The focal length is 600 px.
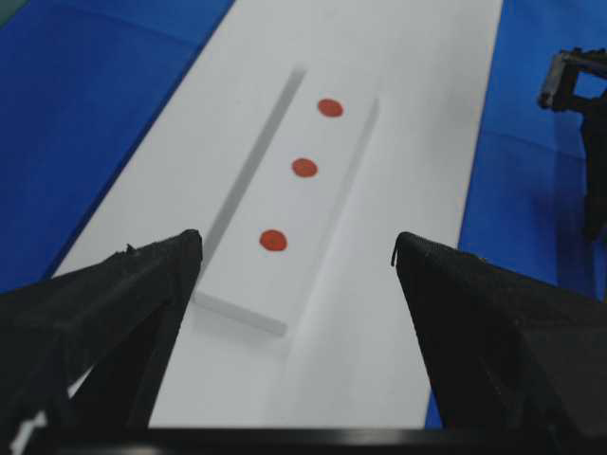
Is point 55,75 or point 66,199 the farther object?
point 55,75

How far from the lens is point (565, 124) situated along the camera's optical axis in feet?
1.597

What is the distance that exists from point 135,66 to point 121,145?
80 millimetres

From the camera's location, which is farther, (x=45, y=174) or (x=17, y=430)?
(x=45, y=174)

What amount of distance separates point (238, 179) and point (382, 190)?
0.099 meters

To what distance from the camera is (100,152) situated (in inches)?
15.97

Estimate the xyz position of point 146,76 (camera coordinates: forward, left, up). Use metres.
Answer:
(0.454, 0.110, 0.111)

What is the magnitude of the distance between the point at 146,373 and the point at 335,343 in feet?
0.738

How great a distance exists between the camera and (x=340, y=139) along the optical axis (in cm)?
41.7

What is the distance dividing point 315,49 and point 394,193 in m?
0.153

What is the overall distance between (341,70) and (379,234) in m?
0.140

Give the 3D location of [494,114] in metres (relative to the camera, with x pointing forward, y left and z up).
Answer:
(0.482, -0.161, 0.088)

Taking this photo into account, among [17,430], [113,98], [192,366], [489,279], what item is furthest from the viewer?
[113,98]

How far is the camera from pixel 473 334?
4.25 inches

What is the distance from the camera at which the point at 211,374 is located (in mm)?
325

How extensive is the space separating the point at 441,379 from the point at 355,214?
0.900 ft

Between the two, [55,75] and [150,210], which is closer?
[150,210]

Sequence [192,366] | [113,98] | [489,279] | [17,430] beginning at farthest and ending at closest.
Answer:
[113,98] → [192,366] → [489,279] → [17,430]

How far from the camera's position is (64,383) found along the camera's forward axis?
3.60 inches

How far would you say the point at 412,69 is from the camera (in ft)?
1.624

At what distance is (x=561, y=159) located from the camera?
1.519 feet

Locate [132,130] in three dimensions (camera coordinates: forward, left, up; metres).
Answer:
(0.421, 0.112, 0.065)

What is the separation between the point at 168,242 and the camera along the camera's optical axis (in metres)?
0.149
